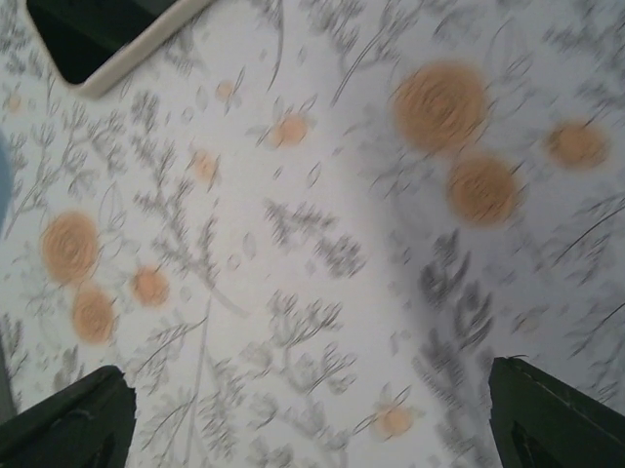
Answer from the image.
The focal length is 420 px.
| viewer distance to point 99,62 | 214 mm |
| point 483,241 depth (from camera) | 174 mm |
| lens-to-point 261,23 distance | 204 mm |
| point 341,193 depth from viewpoint | 190 mm |
| point 204,175 distance from lens | 208 mm |
| sensor-to-point 211,323 distance | 203 mm |
| point 15,201 distance from viewpoint | 238 mm |
| Distance (point 341,193, point 211,323) | 89 mm |
